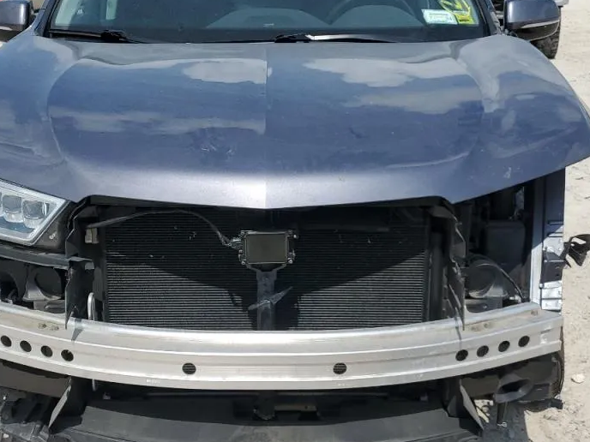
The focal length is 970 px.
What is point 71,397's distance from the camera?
2.86 meters

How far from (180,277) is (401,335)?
0.65 m

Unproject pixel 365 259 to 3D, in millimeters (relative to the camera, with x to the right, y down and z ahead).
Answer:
(204, 113, 2827)

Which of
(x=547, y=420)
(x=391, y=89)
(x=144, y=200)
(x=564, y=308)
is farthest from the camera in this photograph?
(x=564, y=308)

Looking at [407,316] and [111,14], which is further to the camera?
[111,14]

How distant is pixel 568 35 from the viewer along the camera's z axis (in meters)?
15.4

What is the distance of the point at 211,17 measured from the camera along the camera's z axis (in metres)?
3.94

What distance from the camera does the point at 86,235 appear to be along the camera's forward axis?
9.12 ft

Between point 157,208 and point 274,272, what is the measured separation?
379mm

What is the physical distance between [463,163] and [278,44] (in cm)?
120

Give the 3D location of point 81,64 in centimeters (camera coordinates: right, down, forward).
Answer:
(-75, -55, 335)

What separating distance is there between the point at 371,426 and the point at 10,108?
4.82 ft

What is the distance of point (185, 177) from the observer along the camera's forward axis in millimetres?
2585

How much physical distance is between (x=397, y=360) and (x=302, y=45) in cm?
146

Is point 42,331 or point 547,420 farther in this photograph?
point 547,420

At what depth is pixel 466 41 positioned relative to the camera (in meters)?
3.80

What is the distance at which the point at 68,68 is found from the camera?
3.31 meters

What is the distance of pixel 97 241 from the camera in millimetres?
2800

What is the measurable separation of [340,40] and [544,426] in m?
1.66

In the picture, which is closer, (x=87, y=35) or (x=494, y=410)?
(x=494, y=410)

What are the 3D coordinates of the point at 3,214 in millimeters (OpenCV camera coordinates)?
(-821, -18, 2713)

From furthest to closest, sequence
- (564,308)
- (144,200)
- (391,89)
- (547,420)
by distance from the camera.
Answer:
(564,308)
(547,420)
(391,89)
(144,200)

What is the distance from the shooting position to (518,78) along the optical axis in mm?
3246
